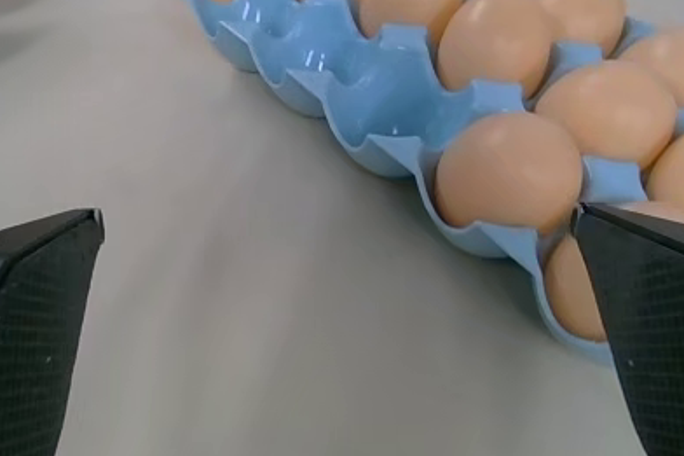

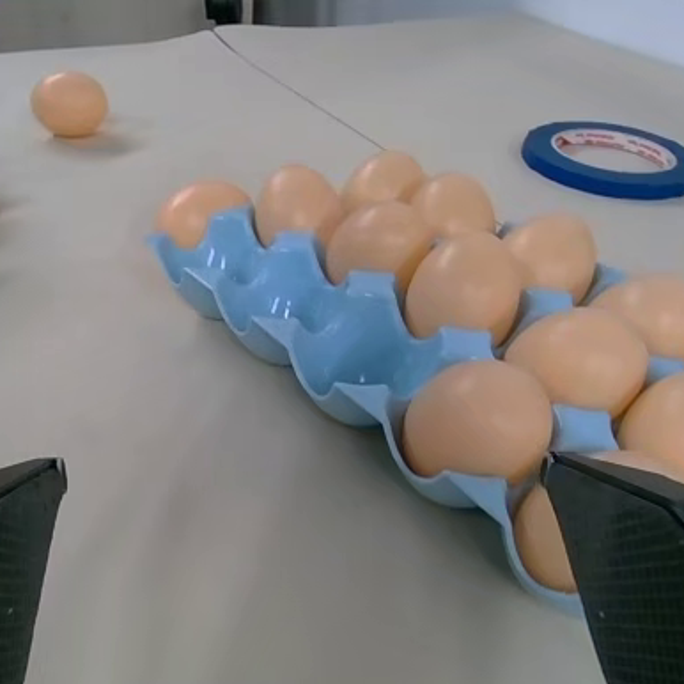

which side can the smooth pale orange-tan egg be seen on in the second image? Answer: right
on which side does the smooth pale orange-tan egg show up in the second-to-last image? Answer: right
